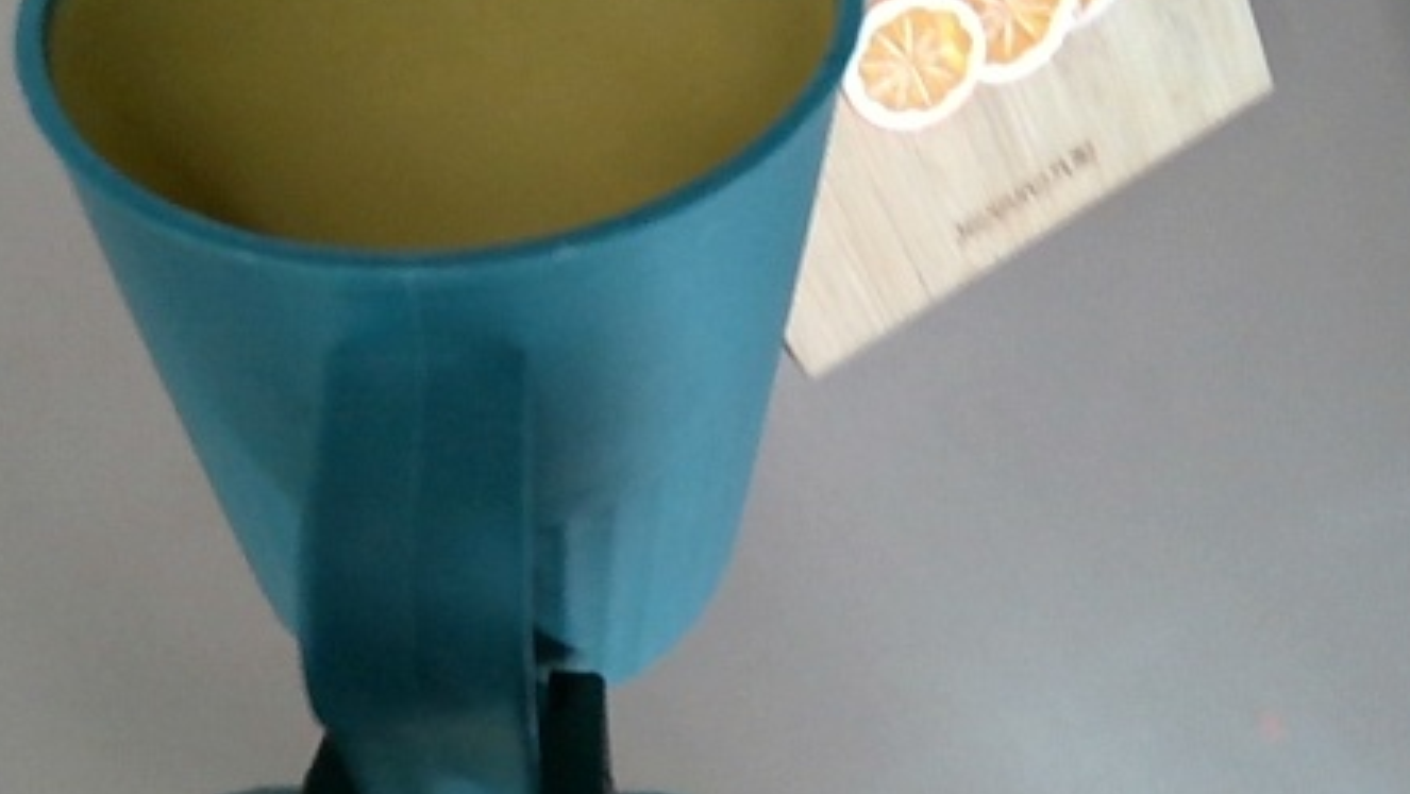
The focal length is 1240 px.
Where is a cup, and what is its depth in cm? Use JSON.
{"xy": [429, 78], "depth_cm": 16.3}
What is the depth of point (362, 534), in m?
0.093
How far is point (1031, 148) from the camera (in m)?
0.529
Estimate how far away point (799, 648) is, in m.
0.645
